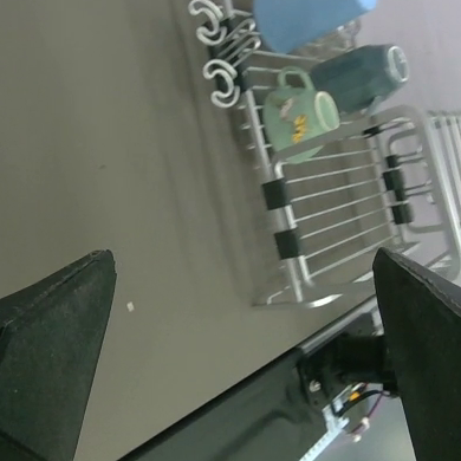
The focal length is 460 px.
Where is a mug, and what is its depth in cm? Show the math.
Position in the image: (367, 75)
Opposite edges: (351, 51), (373, 101)
Size in the image = √((373 - 351)² + (101 - 51)²) = 55 px
Physical size ≈ 7.4 cm
Distance = focal length · physical size / size in the image = 460 · 7.4 / 55 = 61.9 cm
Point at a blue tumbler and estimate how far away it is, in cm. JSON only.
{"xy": [298, 10], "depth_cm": 53.8}
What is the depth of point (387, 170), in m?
0.713
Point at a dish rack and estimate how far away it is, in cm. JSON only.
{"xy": [401, 167], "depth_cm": 72.4}
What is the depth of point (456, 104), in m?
0.787
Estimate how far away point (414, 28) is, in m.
0.815
